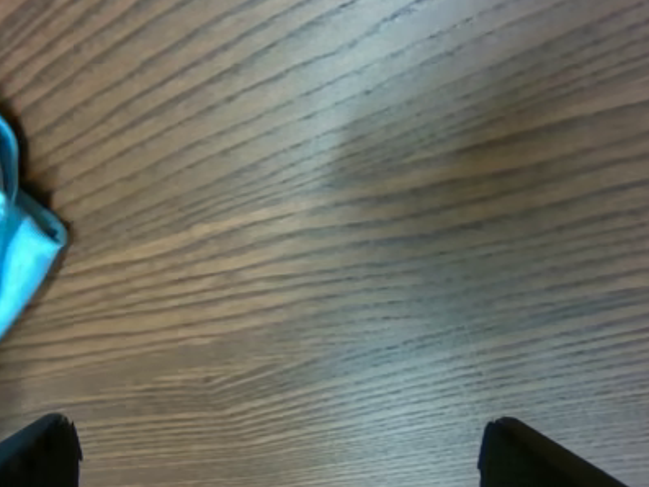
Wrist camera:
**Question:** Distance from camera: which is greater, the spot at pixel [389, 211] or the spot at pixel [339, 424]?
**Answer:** spot at pixel [339, 424]

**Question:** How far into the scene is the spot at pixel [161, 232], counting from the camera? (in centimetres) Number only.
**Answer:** 23.3

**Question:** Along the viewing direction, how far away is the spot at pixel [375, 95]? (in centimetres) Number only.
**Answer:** 19.7

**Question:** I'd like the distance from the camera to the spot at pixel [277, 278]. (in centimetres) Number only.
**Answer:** 23.0

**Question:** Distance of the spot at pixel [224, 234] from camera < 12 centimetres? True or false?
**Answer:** False.

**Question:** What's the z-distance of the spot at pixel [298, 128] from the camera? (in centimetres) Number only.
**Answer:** 20.6

